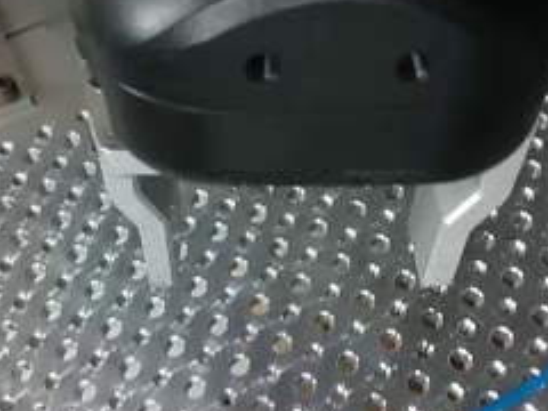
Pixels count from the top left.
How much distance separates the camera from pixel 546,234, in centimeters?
It's about 30.9 cm away.
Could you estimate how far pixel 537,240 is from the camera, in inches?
It's roughly 12.1 in from the lens.
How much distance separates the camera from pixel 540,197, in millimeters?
Around 317 mm.
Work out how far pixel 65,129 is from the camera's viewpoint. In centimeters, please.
About 33.9 cm.
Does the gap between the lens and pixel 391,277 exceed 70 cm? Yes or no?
no
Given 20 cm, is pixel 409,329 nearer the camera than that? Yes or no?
no
